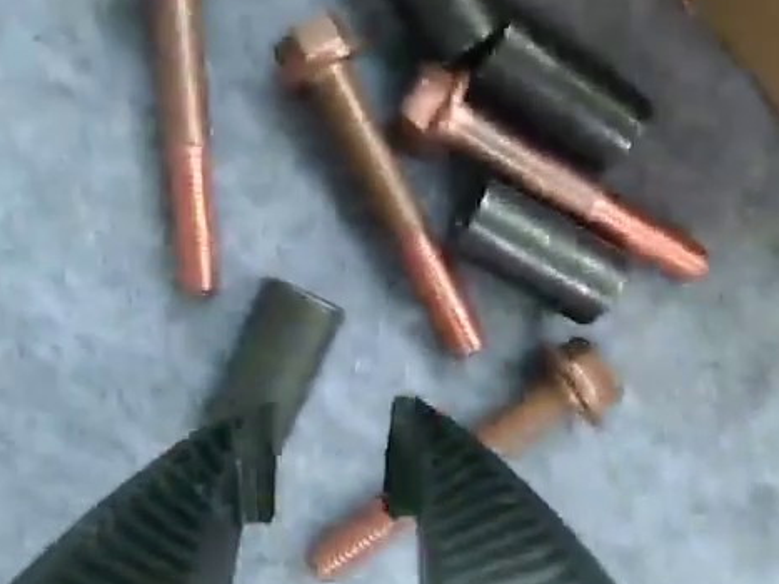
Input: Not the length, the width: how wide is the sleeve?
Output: 16 mm
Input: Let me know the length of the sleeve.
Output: 38 mm
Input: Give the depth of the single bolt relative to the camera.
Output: 149 mm
